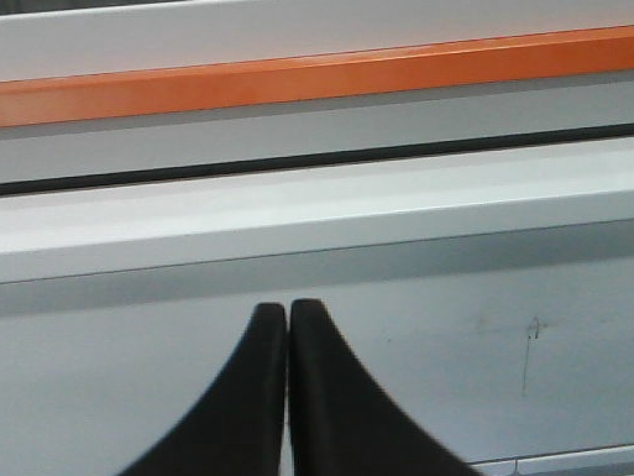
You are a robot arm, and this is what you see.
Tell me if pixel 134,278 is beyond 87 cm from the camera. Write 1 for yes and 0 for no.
0
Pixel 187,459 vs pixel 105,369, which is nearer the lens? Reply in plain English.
Pixel 187,459 is nearer.
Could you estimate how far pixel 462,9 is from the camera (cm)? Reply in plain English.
Approximately 35.5 cm.
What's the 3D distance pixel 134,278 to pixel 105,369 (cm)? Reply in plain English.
It's about 6.9 cm.
